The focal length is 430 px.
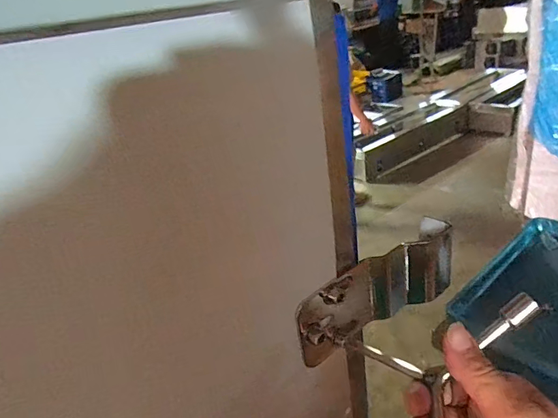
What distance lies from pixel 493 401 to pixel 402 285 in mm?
117

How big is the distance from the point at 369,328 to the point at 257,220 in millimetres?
2028

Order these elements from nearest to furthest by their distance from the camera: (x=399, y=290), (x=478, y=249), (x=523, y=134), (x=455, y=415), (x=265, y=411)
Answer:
(x=455, y=415) → (x=265, y=411) → (x=399, y=290) → (x=523, y=134) → (x=478, y=249)

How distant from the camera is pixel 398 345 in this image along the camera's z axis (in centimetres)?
212.4

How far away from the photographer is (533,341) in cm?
97.1

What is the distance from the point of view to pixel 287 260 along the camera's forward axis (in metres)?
0.283

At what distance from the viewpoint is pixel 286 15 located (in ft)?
0.683

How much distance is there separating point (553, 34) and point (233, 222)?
2.373m

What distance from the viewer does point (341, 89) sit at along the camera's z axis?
24.3 centimetres

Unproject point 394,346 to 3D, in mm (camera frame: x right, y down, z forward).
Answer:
(594, 710, 2122)

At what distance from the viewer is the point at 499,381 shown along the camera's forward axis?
21.5 centimetres

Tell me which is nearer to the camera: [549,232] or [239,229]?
[239,229]

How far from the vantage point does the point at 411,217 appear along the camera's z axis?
2.815 m

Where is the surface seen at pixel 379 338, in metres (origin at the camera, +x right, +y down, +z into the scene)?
(0.518, 0.671, 2.132)

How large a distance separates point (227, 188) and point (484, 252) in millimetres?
2664

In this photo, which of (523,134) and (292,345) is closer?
(292,345)

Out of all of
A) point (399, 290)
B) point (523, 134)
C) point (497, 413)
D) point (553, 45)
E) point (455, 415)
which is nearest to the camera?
point (497, 413)

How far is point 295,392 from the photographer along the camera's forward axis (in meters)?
0.283

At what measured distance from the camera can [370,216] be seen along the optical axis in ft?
9.486

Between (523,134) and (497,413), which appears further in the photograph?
(523,134)

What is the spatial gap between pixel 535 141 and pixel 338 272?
2.406m

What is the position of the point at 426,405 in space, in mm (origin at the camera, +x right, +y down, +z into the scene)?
(85, 113, 234)

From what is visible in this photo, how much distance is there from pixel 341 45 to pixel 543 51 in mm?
2360
